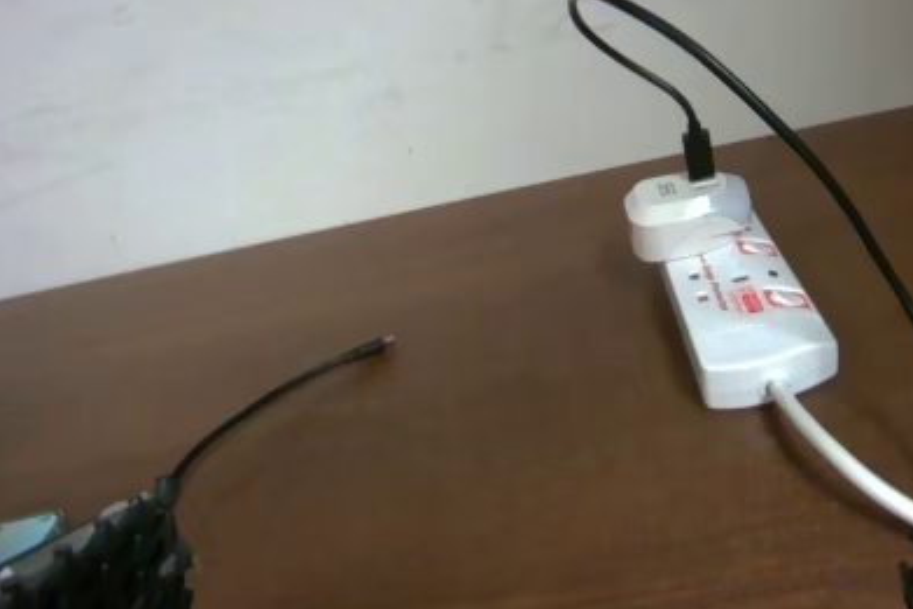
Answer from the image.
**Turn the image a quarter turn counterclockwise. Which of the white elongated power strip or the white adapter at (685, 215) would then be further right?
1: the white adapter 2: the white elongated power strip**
2

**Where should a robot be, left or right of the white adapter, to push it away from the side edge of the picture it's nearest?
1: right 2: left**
1

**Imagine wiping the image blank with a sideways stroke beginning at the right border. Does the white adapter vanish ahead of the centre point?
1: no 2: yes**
2

